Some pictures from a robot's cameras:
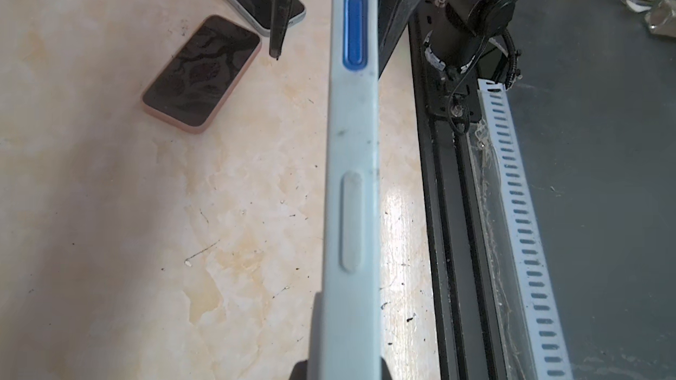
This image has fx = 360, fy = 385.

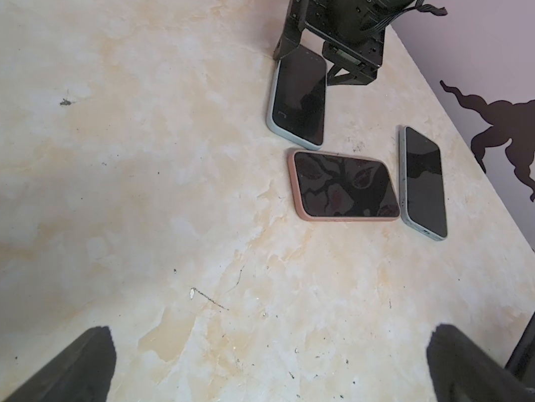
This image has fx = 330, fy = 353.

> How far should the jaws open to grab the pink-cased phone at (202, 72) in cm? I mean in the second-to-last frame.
7.5 centimeters
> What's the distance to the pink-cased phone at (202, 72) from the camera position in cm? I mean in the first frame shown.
40.6 centimeters
